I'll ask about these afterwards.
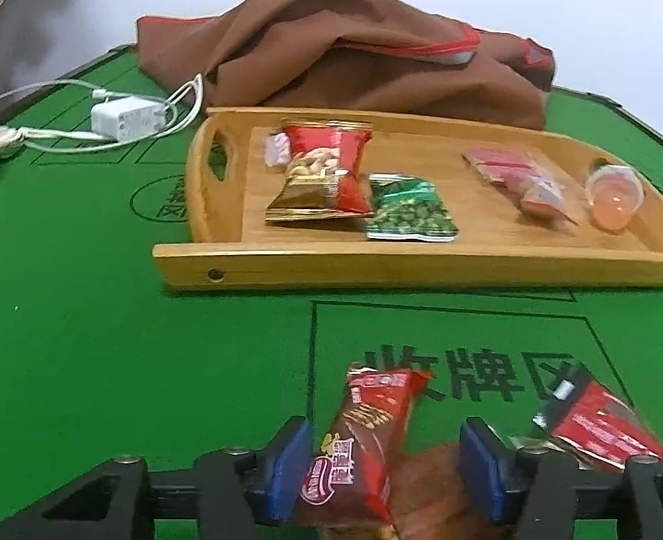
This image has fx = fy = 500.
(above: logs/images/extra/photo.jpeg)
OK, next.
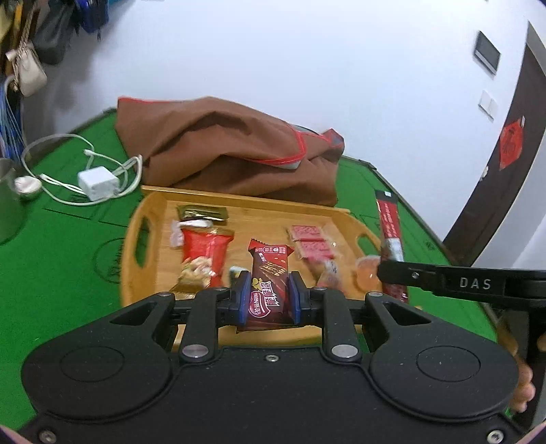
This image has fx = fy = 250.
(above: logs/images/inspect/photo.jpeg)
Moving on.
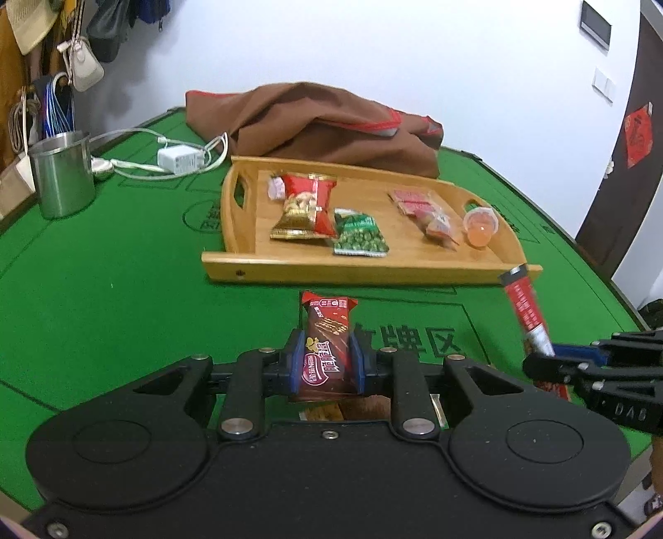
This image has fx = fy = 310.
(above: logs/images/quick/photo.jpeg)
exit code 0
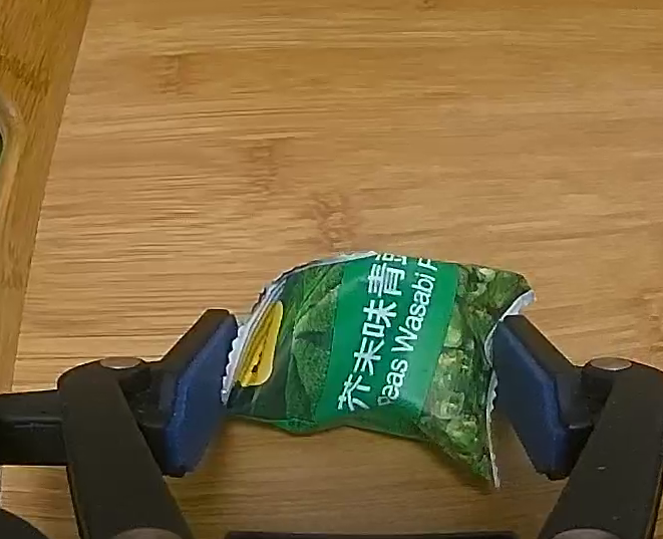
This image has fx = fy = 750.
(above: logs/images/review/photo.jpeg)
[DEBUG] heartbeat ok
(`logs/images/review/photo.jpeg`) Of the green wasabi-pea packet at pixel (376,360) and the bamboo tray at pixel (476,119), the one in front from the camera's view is the green wasabi-pea packet.
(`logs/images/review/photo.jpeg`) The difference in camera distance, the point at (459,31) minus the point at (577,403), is 14.5cm.
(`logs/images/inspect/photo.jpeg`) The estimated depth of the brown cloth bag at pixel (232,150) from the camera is 35.8cm.
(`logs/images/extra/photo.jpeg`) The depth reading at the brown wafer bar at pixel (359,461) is 13.9cm.
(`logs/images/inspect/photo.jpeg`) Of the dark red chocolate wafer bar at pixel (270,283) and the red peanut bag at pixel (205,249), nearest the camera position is the dark red chocolate wafer bar.
